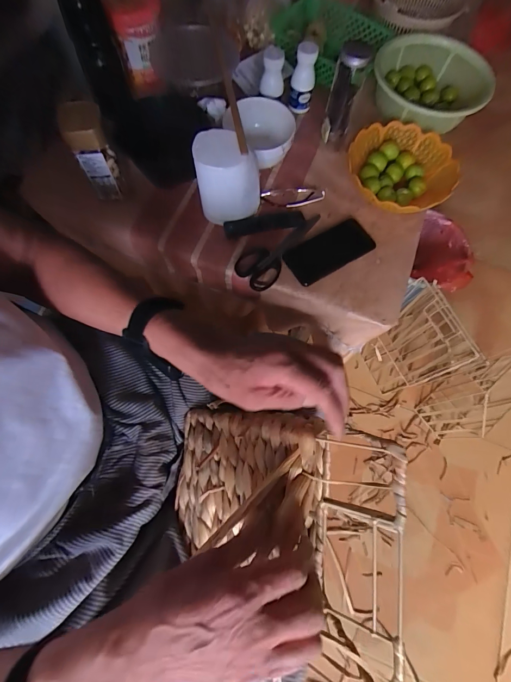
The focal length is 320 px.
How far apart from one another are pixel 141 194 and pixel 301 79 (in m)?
0.396

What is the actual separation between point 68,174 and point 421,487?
3.567ft

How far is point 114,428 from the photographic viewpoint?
0.422 metres

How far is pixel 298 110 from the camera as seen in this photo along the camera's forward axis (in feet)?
2.266

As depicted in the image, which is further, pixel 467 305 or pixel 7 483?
pixel 467 305

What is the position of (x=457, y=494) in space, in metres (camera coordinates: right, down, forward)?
(0.544, 0.414, 0.865)

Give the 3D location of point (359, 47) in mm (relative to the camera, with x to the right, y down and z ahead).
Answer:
(168, -472, 517)

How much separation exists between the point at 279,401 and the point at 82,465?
22.2cm

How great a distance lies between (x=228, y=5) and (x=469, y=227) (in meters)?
0.974

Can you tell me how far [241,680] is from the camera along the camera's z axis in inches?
9.16

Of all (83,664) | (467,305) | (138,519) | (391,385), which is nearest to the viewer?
(83,664)

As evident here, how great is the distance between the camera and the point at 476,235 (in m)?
1.099

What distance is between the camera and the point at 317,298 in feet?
1.830

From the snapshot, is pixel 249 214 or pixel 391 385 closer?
pixel 249 214

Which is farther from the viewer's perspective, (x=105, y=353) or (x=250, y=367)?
(x=105, y=353)

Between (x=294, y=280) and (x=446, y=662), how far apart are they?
3.120 feet

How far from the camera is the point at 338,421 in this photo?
27.9cm

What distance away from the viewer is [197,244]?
58.5 centimetres

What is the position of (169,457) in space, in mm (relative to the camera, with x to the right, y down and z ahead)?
(-118, 161, 443)

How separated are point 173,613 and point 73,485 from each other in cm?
16.4

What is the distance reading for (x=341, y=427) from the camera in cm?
28.0

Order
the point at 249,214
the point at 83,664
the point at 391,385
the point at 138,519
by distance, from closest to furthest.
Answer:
the point at 83,664
the point at 138,519
the point at 249,214
the point at 391,385

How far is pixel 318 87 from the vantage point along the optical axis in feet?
2.351
